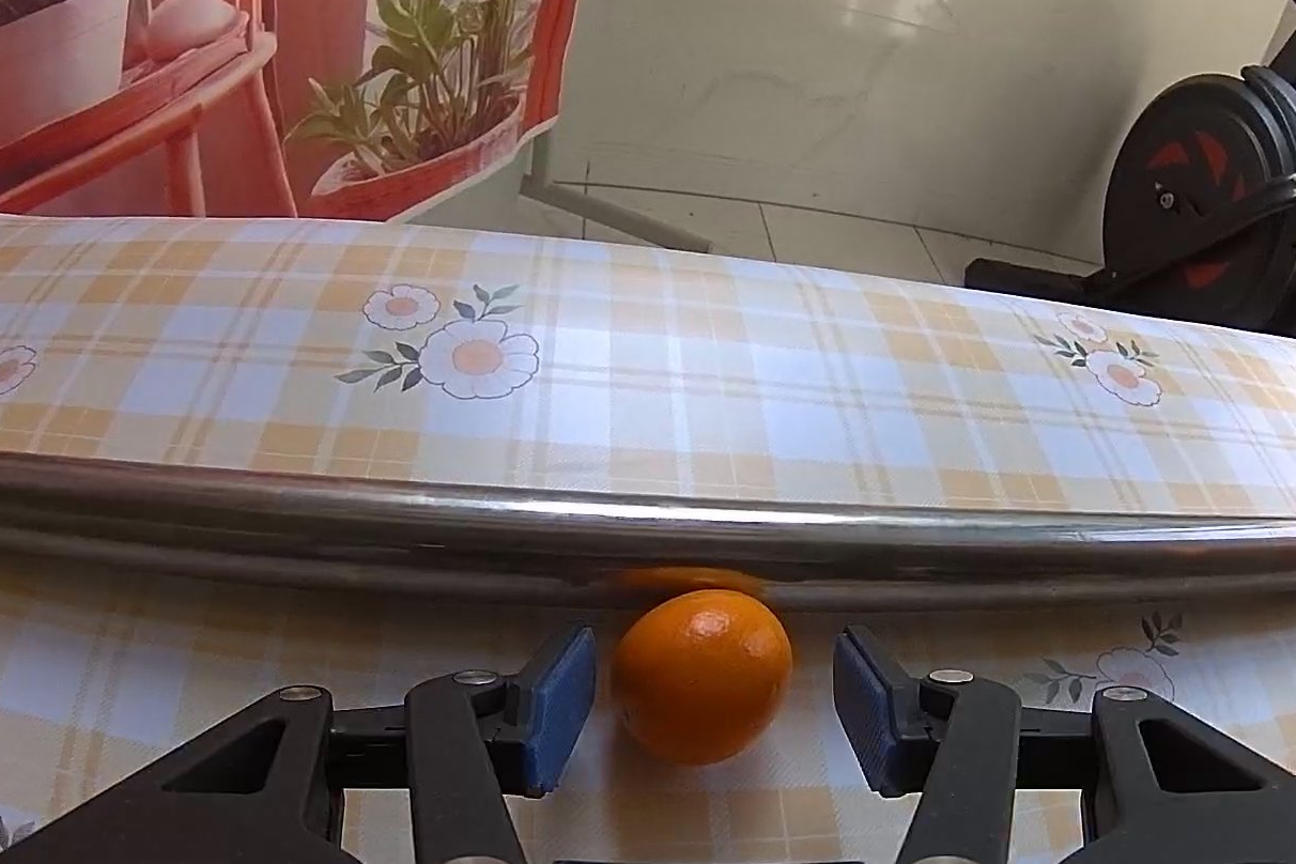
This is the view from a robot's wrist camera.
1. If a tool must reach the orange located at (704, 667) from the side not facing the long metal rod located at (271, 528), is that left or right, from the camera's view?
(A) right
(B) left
(A)
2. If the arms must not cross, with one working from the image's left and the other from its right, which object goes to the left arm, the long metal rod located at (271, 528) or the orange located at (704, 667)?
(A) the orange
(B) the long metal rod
(B)
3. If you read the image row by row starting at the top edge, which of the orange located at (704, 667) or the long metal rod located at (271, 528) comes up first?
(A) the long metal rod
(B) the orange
(A)
